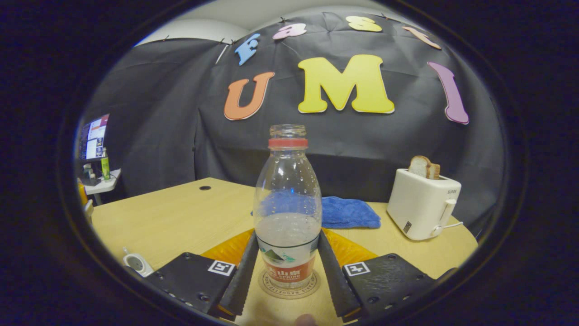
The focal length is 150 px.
Give me the depth of the wooden table at (181, 217).
0.311 m
quick check: the blue towel at (346, 213) or the point at (362, 110) closer to cam?
The blue towel at (346, 213)
Depth reading at the round coaster at (268, 285)?
0.146 m
Which has the larger distance to the camera, the point at (220, 230) or the point at (201, 249)?
The point at (220, 230)
